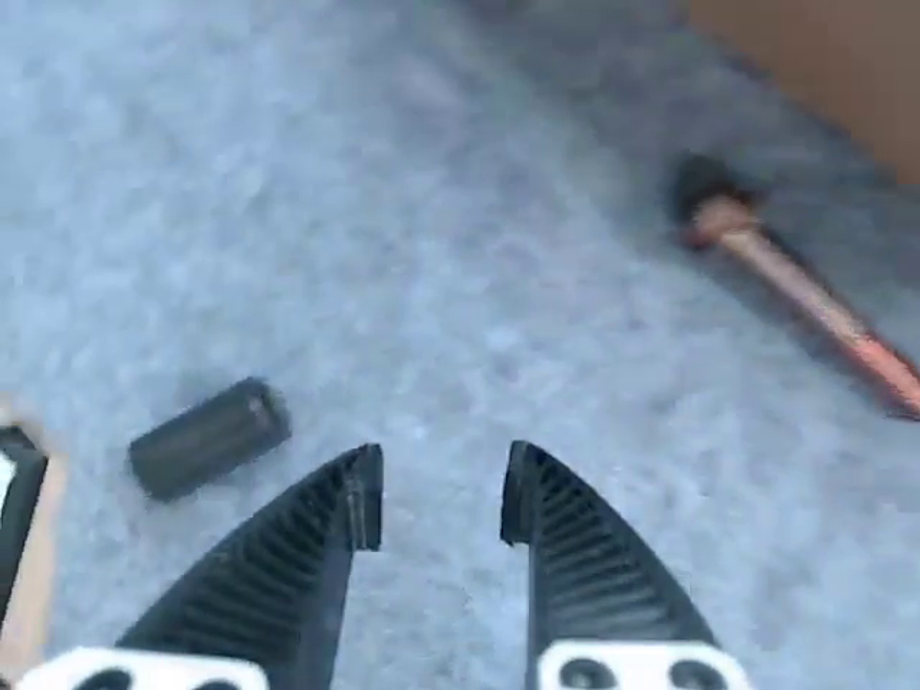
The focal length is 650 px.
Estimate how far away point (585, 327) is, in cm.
16.0
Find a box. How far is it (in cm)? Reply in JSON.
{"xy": [820, 58], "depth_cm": 13.6}
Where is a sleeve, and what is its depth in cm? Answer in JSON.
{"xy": [209, 436], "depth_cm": 14.9}
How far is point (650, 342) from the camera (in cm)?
15.9
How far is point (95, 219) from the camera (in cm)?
16.2
